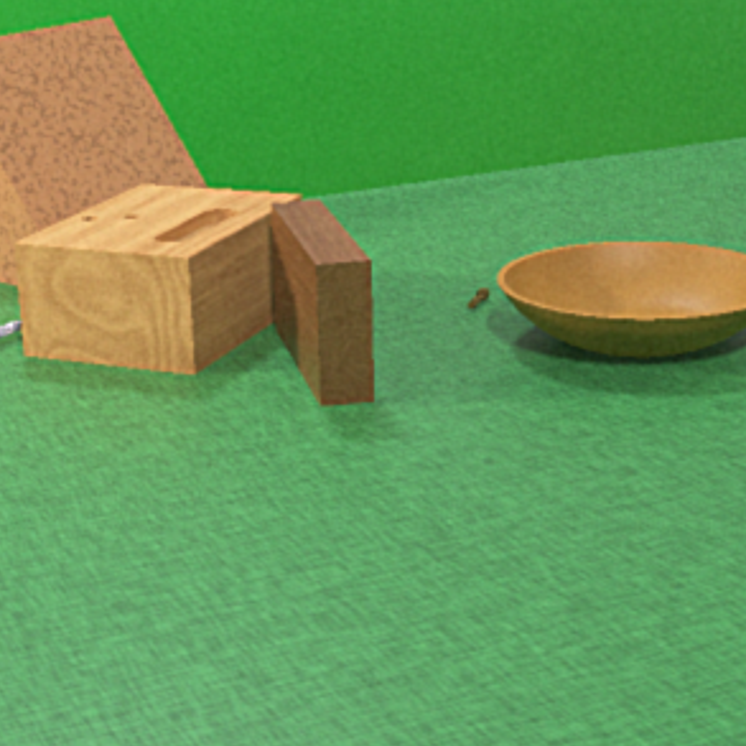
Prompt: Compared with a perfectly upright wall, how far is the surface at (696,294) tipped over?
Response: 55 deg

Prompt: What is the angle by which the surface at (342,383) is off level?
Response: 90 deg

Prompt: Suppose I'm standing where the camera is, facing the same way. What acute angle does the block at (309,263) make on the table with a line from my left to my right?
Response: 78 deg

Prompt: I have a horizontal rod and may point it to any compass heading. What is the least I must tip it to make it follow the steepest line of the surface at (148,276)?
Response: 90 deg

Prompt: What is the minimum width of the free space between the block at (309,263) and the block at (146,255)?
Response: 0.7 centimeters

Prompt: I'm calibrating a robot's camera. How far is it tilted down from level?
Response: 19 deg

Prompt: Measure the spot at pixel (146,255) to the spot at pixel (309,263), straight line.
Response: 8.4 centimeters

